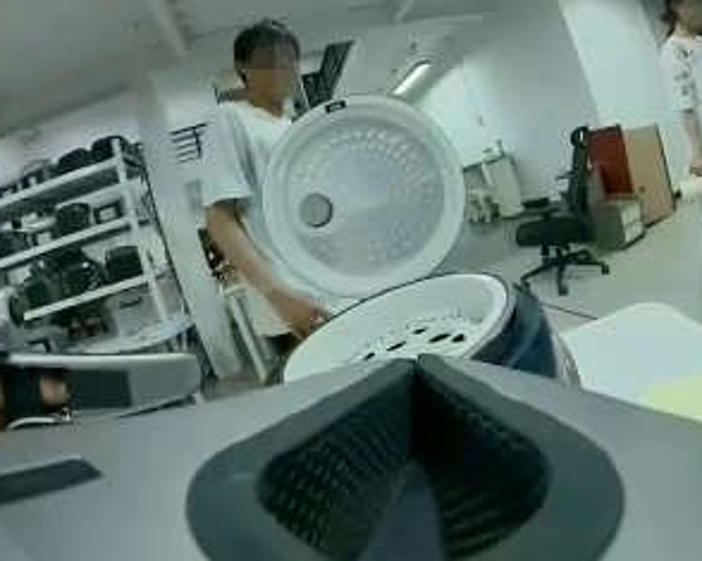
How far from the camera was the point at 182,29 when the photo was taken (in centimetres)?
243.3

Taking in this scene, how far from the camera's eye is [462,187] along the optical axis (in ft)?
1.432

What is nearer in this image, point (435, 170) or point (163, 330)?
point (435, 170)

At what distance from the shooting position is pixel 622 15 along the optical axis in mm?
2223

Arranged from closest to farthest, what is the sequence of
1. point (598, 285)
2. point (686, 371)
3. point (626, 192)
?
point (686, 371) < point (598, 285) < point (626, 192)

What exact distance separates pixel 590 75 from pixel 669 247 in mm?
1609

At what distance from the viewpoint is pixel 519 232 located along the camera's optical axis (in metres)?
2.451

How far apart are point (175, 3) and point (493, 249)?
11.627ft

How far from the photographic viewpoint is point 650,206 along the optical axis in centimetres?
235.6

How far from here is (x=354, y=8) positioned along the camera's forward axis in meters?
2.735

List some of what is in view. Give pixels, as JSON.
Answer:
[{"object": "cooker", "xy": [428, 328]}]

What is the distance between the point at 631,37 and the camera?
226.8 centimetres

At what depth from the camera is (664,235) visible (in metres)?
2.157

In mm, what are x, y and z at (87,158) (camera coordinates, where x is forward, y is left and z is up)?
(2416, 2041, 787)

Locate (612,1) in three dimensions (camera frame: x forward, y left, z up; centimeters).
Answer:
(218.8, -250.0, 259.2)

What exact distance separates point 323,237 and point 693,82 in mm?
1667

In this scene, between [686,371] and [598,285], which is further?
[598,285]

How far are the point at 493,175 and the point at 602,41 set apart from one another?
1945mm
